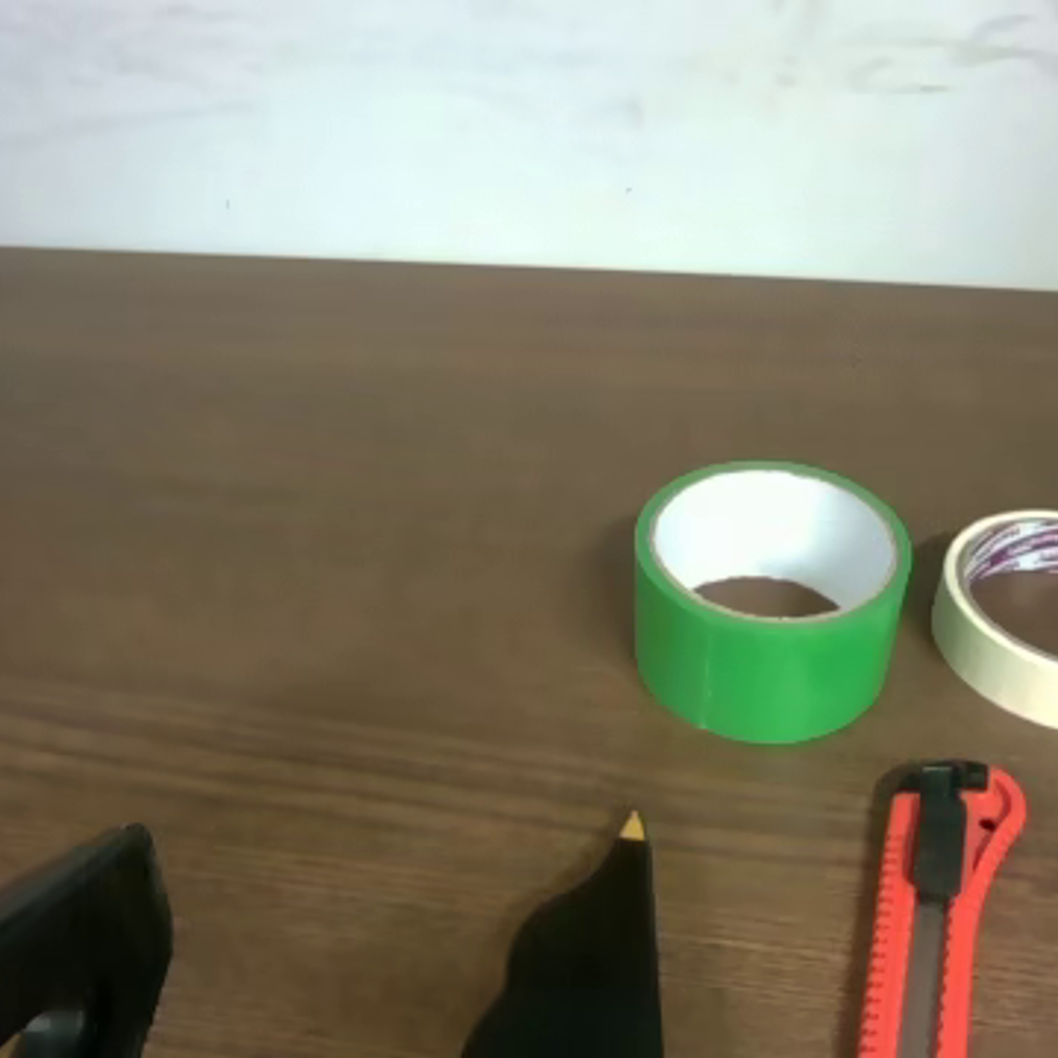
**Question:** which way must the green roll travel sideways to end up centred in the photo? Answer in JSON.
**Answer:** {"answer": "left"}

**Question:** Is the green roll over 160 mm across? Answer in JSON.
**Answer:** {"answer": false}

